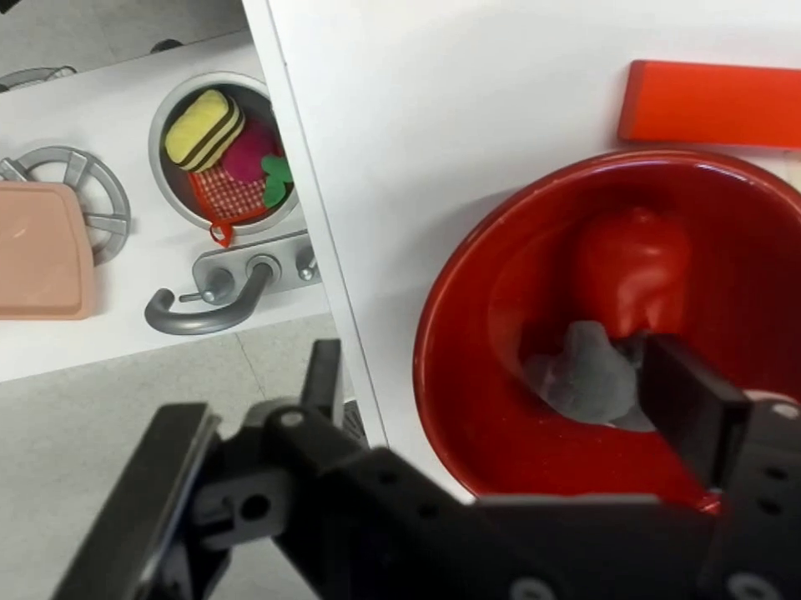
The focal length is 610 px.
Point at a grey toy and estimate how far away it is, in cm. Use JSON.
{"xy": [591, 378], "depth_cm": 23.9}
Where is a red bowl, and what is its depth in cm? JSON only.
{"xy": [763, 275], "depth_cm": 23.3}
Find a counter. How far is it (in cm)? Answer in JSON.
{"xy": [388, 142], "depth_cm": 24.6}
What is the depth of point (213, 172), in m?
0.633
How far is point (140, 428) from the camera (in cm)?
122.8
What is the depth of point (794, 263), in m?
0.219
